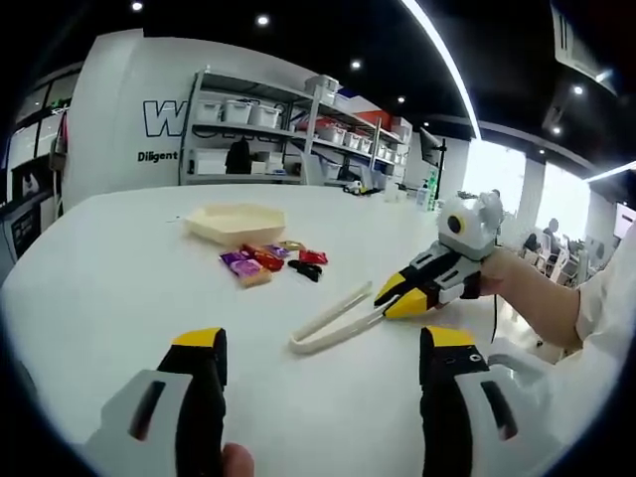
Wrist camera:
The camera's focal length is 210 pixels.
Between point [149, 299] and point [338, 377], which is nearer the lens?
Point [338, 377]
How far is point [265, 93] away from point [227, 214]? Measure in cm. A rough figure will do.
254 cm
How far off is point [161, 183] from whoever took this picture? Measure in cm. A rough figure will do.
193 cm
which one closer to camera, point [279, 96] or point [219, 114]?
Point [219, 114]
What's farther from the viewpoint: point [265, 93] or point [227, 214]?
Point [265, 93]
dist point [338, 377] to point [219, 114]? Measure in cm. A rough figure will do.
239 cm
